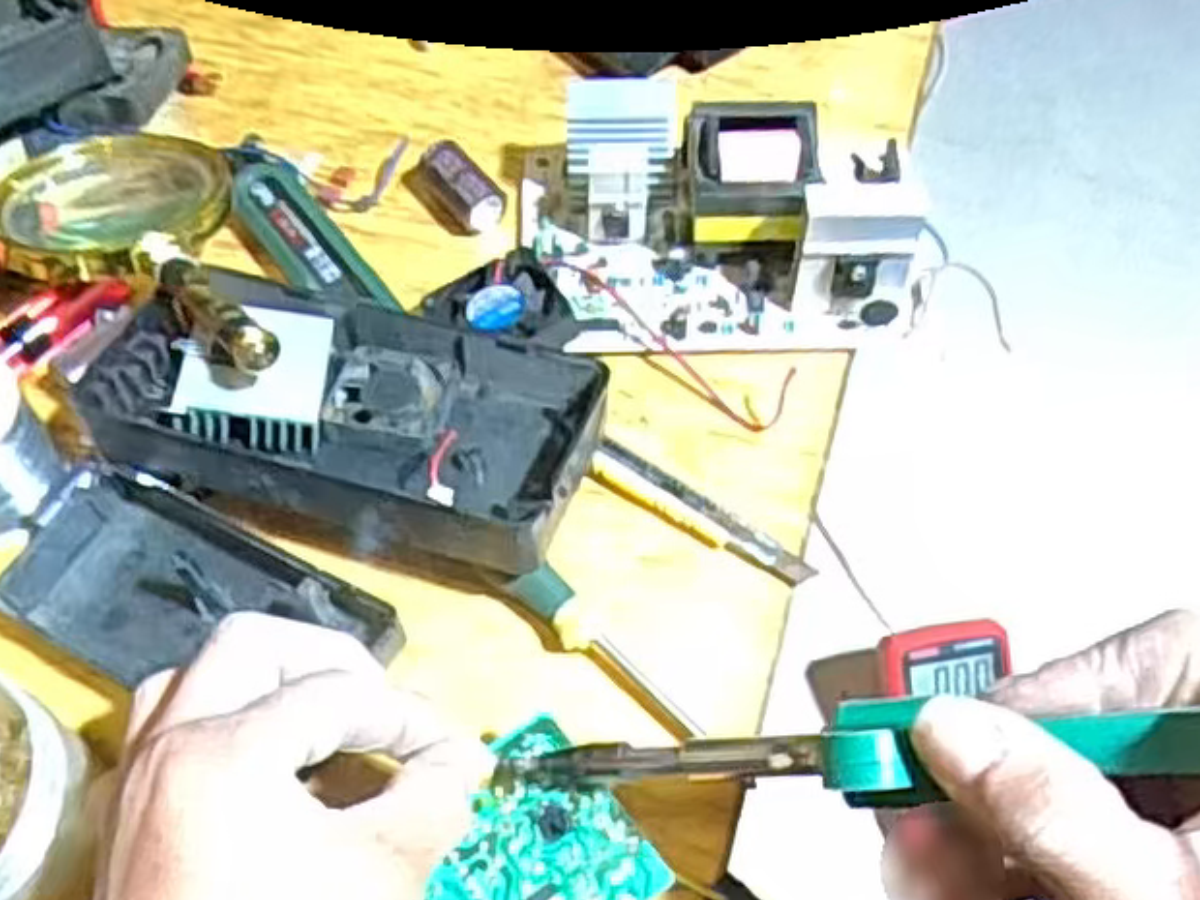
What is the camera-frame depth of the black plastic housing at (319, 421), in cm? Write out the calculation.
Edges: (88, 359), (580, 479)
Actual span parallel to the image plane ≈ 17.7 cm
Apparent span = sqrt((580 - 88)^2 + (479 - 359)^2) = 506 px
Focal length ≈ 1250 px
Depth = focal length * actual span / apparent span = 1250 * 17.7 / 506 = 43.7 cm
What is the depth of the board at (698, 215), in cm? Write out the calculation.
Edges: (517, 217), (927, 215)
Actual span parallel to the image plane ≈ 16.3 cm
Apparent span = sqrt((927 - 517)^2 + (217 - 215)^2) = 410 px
Depth = focal length * actual span / apparent span = 1250 * 16.3 / 410 = 49.7 cm
